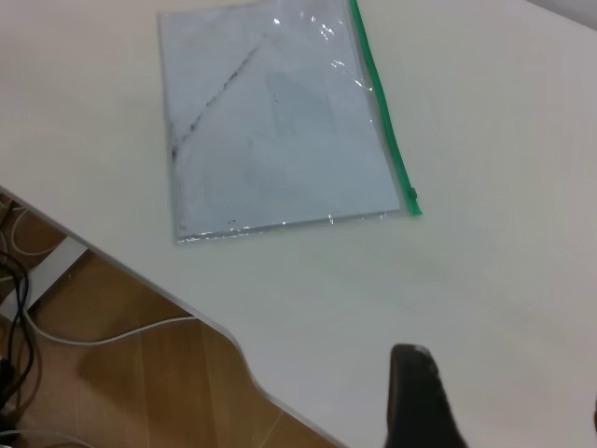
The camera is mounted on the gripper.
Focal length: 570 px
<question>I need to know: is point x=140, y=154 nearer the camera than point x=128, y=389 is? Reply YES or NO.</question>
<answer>YES</answer>
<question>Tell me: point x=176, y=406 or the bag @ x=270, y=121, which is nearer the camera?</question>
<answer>the bag @ x=270, y=121</answer>
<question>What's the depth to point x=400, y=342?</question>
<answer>484 mm</answer>
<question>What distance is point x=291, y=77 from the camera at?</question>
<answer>637 mm</answer>
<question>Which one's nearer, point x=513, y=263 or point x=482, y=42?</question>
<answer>point x=513, y=263</answer>
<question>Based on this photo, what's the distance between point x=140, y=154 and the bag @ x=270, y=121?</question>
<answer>139 mm</answer>
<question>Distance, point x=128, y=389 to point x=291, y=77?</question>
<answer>911 mm</answer>
